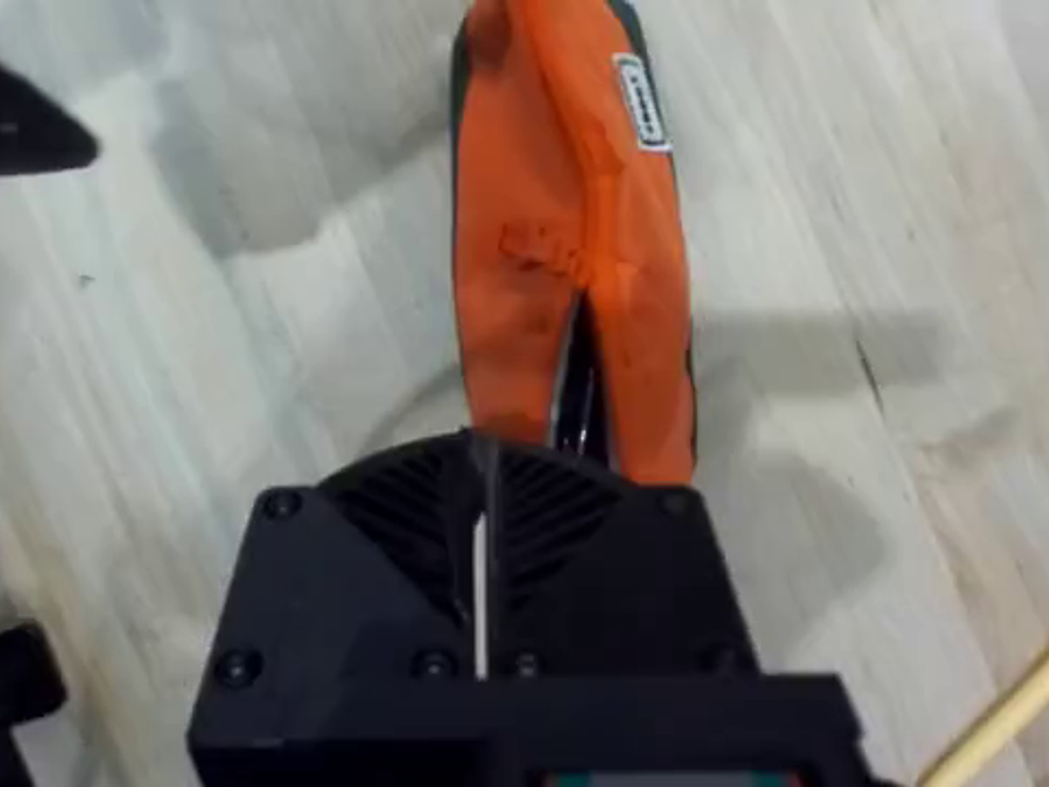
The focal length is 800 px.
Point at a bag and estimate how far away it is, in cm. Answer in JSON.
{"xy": [562, 219], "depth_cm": 27.1}
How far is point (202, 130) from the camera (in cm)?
37.1
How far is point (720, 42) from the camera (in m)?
0.332
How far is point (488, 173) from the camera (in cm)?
30.5
